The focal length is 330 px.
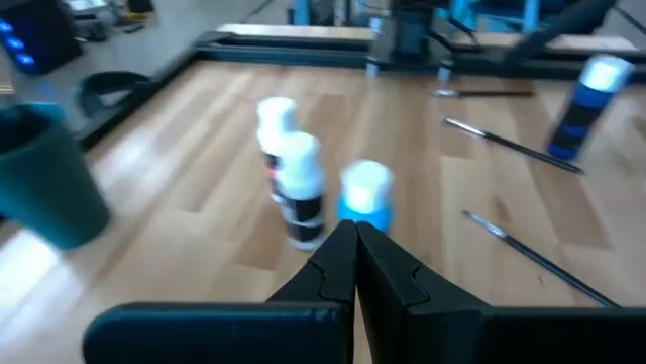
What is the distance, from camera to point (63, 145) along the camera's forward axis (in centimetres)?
24.3

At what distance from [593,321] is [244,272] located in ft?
0.830

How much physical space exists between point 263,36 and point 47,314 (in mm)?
526

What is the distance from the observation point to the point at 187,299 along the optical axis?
247mm

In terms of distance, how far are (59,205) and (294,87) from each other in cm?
32.9

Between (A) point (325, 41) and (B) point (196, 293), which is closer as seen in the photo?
(B) point (196, 293)

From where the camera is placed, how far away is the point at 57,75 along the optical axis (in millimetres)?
2674

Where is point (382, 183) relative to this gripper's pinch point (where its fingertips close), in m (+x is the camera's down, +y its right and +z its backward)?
(-0.020, 0.023, -0.078)

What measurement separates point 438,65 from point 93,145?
1.563 ft

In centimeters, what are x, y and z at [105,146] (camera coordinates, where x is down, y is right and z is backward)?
(-4.8, -27.2, -40.1)

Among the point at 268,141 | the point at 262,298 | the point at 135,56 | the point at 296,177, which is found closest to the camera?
the point at 296,177

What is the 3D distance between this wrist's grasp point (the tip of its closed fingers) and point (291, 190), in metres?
0.126

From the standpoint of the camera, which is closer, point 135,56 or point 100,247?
point 100,247

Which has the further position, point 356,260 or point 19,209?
point 19,209

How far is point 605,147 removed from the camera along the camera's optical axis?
0.355 metres

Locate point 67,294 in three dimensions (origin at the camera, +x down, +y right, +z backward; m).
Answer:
(0.087, -0.203, -0.254)

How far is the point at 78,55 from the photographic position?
2959 mm

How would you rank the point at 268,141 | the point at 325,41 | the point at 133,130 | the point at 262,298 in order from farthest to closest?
the point at 325,41
the point at 133,130
the point at 268,141
the point at 262,298

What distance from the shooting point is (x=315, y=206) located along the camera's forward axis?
0.242 m

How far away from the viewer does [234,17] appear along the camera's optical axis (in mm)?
3531

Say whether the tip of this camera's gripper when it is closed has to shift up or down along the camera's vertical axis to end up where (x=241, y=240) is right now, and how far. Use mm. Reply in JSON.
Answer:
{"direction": "down", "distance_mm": 29}

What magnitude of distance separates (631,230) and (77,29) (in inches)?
166.21

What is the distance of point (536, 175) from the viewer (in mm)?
328

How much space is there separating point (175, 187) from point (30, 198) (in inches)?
4.69

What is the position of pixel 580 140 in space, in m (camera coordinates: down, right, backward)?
(-0.045, 0.256, -0.324)

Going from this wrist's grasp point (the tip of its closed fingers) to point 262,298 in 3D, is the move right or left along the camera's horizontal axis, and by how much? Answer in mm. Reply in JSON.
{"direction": "left", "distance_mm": 57}

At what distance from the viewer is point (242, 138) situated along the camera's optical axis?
399 millimetres
